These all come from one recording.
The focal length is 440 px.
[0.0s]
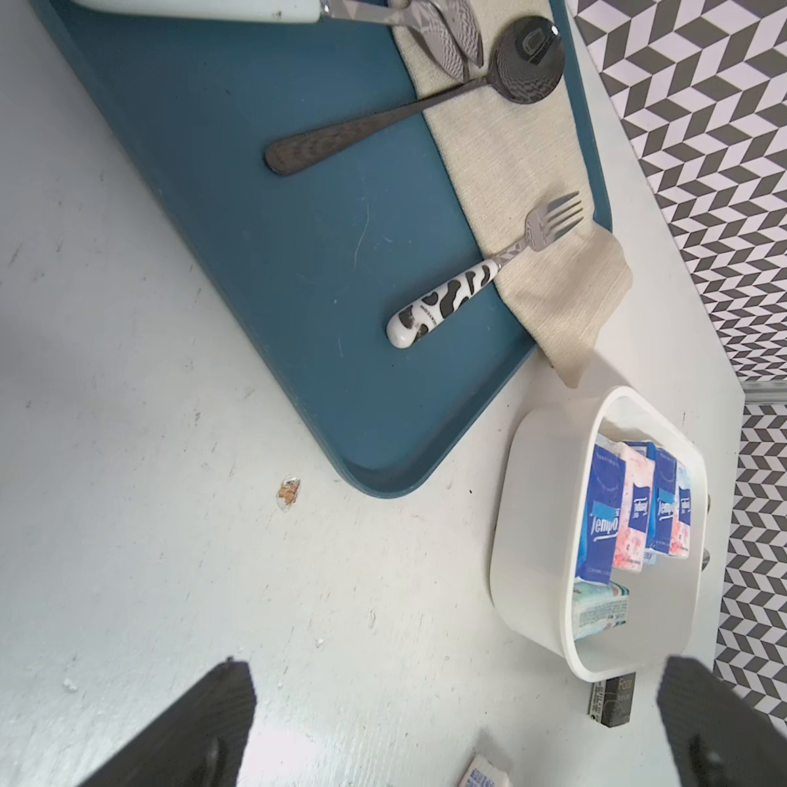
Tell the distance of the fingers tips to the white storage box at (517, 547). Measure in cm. Approx. 18.5 centimeters
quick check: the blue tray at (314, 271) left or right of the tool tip Left
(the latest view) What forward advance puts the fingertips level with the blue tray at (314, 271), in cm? Approx. 13.7 centimeters
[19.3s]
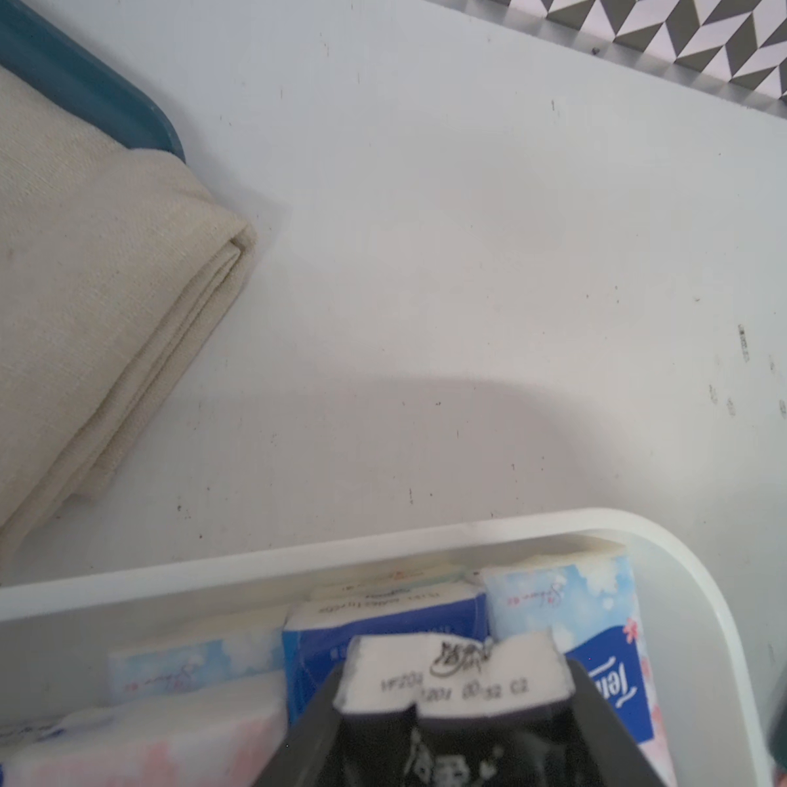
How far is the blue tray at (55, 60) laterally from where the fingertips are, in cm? Left 14.6 centimeters
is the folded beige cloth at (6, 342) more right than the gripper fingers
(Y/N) N
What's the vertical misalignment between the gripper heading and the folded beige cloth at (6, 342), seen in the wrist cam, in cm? Up 4.5 centimeters
